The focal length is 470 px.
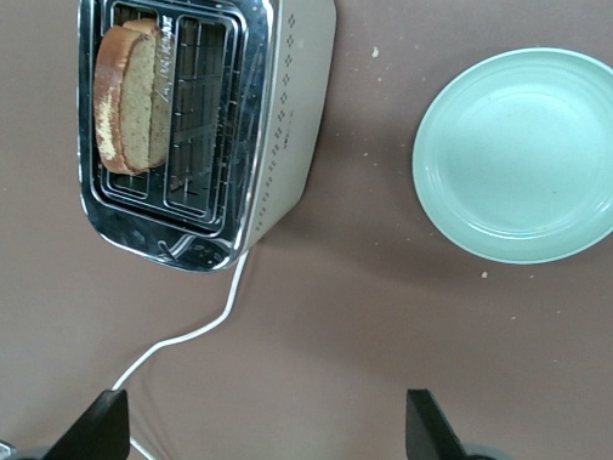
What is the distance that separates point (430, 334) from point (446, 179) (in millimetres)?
186

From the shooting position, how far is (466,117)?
1.449 ft

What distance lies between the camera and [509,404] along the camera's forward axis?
1.787 feet

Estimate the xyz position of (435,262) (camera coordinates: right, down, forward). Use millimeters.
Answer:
(139, 35, 512)

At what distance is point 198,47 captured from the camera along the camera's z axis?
0.338 m

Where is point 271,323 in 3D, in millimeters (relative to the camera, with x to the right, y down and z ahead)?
(-45, 119, 602)

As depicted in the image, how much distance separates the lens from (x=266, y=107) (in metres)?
0.322

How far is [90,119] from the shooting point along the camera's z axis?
357 millimetres

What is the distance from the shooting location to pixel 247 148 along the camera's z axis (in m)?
0.331

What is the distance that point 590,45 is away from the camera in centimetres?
40.3

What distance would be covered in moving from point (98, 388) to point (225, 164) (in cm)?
57.3

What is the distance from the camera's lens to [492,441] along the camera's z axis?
1.868 feet

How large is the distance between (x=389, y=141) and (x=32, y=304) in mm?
603

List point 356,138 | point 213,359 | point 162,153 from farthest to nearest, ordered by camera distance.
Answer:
point 213,359, point 356,138, point 162,153

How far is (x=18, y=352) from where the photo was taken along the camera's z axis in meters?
0.773

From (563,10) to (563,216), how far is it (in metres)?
0.184

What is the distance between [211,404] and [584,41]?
63.0 cm

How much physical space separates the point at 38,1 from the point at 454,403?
0.686m

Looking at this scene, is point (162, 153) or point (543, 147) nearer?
point (162, 153)

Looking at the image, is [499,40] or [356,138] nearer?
[499,40]

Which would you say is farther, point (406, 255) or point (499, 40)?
point (406, 255)

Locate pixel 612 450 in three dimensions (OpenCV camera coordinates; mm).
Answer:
(340, 246, 528)

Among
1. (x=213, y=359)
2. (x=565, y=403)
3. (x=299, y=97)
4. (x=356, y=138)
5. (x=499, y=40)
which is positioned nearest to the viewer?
(x=299, y=97)
